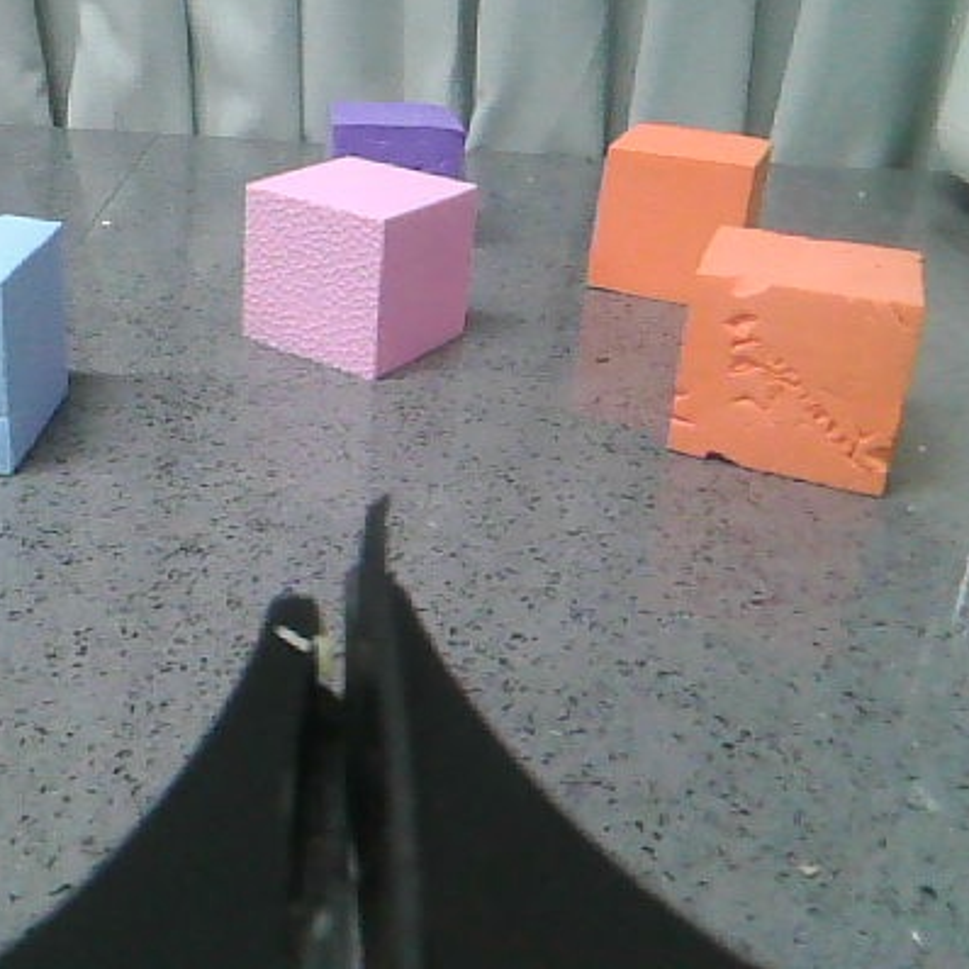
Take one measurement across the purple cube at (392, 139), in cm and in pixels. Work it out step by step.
Actual size ≈ 5.9 cm
Edges: (332, 139), (463, 139)
Apparent size = 463 − 332 = 131 px
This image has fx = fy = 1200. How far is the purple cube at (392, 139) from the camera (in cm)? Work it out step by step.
Distance = focal length × actual size / apparent size = 1200 × 5.9 / 131 = 54.0 cm
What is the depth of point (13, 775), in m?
0.24
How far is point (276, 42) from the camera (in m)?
0.74
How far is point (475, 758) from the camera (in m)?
0.08
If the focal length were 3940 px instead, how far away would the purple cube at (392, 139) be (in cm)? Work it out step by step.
Distance = focal length × actual size / apparent size = 3940 × 5.9 / 131 = 177.5 cm
